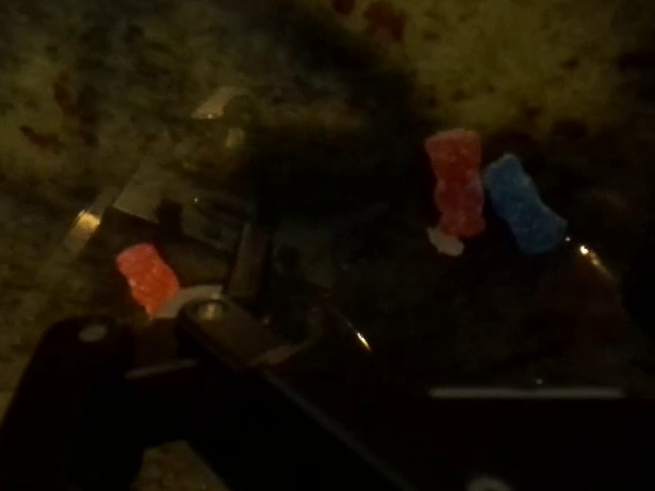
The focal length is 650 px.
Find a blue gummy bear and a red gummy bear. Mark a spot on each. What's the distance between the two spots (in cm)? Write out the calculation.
Blue gummy bear: at (537, 225), depth ≈ 17.0 cm
Red gummy bear: at (449, 145), depth ≈ 16.4 cm
Difference in the image plane ≈ 3.1 cm
Depth difference = 17.0 − 16.4 = 0.6 cm
Total distance = √(difference in the image plane² + depth difference²) = √(3.1² + 0.6²) = 3.2 cm
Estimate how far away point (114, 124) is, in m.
0.165
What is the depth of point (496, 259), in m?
0.181
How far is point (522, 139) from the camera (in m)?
0.170
